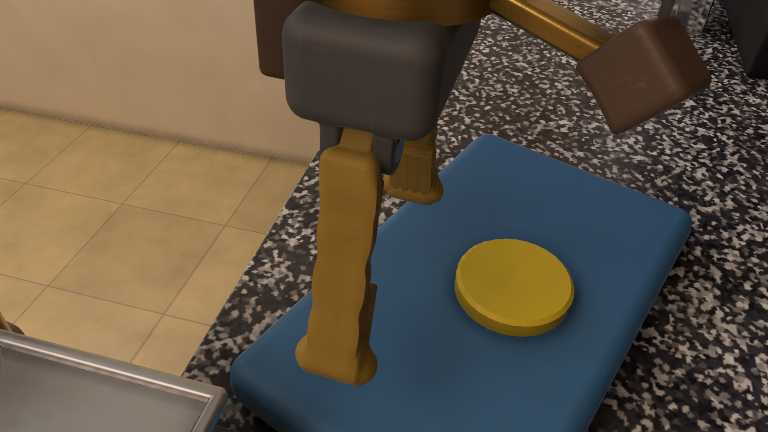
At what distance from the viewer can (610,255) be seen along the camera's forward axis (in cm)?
34.1

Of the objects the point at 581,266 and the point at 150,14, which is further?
the point at 150,14

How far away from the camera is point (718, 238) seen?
0.396m

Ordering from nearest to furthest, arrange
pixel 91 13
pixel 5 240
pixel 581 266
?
pixel 581 266 → pixel 5 240 → pixel 91 13

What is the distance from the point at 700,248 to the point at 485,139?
0.153m

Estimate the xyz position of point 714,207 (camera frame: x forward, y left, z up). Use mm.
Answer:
(419, -224, 6)

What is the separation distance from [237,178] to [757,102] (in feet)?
5.178

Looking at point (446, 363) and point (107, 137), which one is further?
point (107, 137)

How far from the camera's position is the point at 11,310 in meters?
1.506

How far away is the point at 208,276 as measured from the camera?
159.8 cm

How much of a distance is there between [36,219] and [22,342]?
5.693ft

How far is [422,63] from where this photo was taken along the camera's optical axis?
0.166 m

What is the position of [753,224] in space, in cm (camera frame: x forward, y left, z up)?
(40.7, -24.4, -0.6)

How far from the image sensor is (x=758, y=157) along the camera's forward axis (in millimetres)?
463

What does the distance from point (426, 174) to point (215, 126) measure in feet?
5.839

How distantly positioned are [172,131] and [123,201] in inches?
13.01

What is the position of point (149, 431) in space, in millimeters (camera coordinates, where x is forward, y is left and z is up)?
(213, 81, -75)

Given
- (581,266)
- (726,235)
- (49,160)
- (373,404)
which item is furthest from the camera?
(49,160)

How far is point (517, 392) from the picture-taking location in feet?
0.906

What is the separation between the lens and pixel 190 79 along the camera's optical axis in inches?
73.68

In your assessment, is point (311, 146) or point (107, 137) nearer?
point (311, 146)

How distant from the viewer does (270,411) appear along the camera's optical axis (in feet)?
0.907
